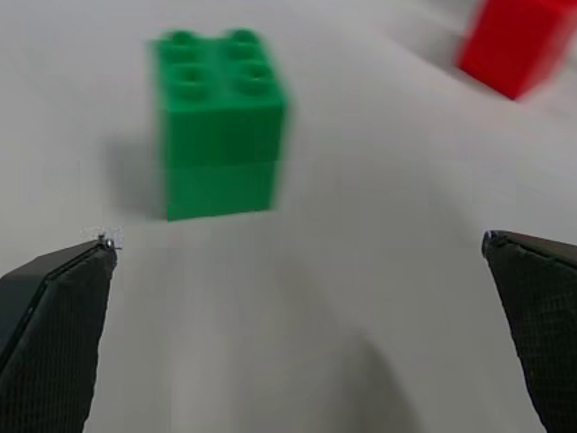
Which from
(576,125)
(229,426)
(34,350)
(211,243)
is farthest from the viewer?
(576,125)

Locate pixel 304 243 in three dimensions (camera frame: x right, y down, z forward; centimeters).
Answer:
(0.4, 0.7, 15.0)

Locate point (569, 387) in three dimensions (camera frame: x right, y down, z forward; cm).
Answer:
(3.9, 2.4, 7.7)

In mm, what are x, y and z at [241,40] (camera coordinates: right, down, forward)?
(-13, -48, 148)

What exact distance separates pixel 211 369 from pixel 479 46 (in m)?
0.165

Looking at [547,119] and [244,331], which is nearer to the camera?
[244,331]

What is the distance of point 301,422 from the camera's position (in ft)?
0.370

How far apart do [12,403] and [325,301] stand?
3.44 inches

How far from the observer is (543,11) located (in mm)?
194

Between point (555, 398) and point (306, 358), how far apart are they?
0.185 ft

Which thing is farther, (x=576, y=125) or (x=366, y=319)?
(x=576, y=125)

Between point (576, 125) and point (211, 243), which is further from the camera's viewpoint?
point (576, 125)

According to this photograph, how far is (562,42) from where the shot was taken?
8.23 inches

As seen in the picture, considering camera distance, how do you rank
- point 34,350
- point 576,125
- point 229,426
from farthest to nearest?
point 576,125 → point 229,426 → point 34,350

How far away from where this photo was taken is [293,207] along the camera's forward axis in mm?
159

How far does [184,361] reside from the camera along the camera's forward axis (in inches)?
4.62

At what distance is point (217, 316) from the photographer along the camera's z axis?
128 mm

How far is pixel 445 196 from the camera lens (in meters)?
0.171

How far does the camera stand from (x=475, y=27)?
0.212 m

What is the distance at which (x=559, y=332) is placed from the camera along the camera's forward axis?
0.264 feet

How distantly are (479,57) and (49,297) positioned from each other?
194 millimetres

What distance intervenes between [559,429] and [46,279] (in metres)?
0.076
